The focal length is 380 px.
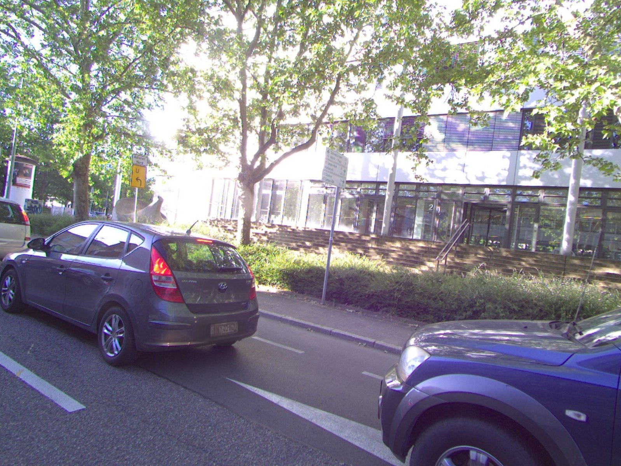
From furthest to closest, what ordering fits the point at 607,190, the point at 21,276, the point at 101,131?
the point at 101,131
the point at 607,190
the point at 21,276

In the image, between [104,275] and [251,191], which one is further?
[251,191]

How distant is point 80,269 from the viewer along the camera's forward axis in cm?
452

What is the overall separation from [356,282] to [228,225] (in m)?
14.9

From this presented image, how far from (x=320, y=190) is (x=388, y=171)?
569 centimetres

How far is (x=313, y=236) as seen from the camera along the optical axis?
64.1 ft

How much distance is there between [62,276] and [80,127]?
13.0 metres

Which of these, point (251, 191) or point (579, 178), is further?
point (579, 178)

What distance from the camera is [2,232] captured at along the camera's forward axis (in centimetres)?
854

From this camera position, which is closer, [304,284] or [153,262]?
[153,262]

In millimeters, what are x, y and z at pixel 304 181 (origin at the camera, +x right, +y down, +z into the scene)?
(-370, -3427, 26637)

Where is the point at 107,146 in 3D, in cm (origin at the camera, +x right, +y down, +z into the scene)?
(-1188, -482, 2307)

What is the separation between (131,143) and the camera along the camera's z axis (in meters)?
21.3

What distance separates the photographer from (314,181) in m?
25.9

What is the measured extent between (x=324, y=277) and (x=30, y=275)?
627cm

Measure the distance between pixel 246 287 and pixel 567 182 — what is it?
18.3 m

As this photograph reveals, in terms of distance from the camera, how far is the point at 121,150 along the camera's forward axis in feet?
67.2

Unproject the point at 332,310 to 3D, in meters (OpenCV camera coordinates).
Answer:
(0.52, 1.71, 8.69)

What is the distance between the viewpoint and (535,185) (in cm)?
1830

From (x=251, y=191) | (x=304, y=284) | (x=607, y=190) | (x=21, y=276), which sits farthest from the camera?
(x=607, y=190)

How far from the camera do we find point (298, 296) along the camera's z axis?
32.2 ft

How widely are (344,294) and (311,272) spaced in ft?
4.34

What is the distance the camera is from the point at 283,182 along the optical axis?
3306 cm
